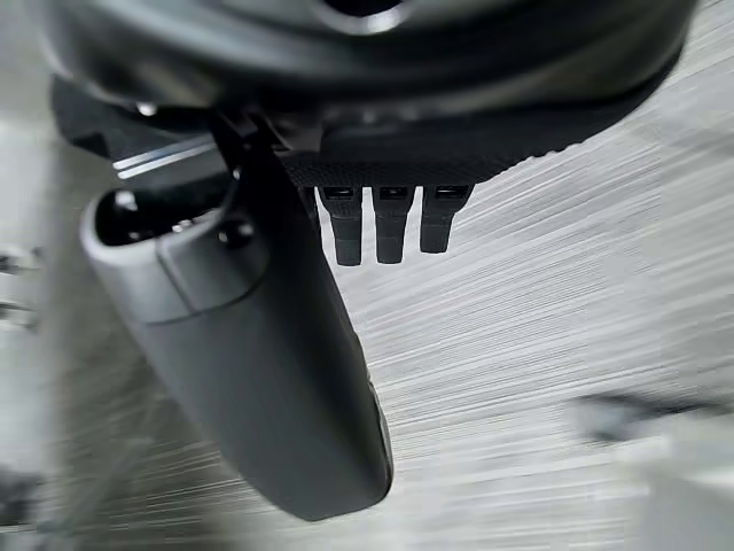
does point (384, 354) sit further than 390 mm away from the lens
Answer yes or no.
yes
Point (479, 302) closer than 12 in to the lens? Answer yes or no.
no
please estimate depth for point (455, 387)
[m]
around 0.616 m
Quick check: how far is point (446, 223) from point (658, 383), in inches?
around 21.1 in
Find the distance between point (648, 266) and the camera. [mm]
around 510 mm
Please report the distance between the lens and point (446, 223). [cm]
around 13.6 cm
